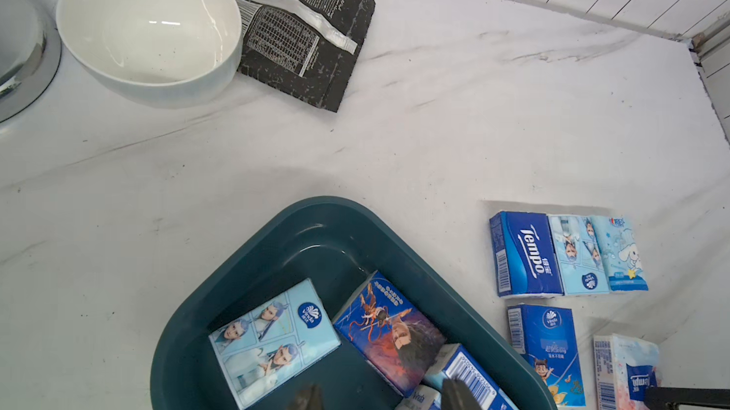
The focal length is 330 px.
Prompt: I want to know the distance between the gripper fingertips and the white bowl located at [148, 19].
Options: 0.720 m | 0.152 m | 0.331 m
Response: 0.331 m

